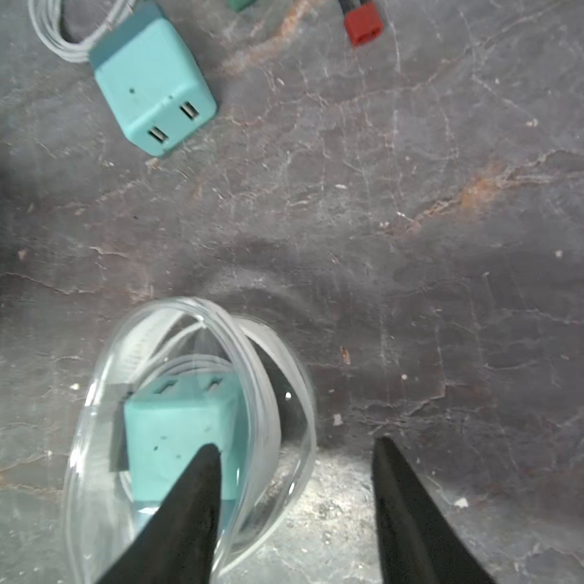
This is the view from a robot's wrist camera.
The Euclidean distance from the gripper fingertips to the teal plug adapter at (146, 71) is 155 mm.
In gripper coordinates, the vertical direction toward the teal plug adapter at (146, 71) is up.
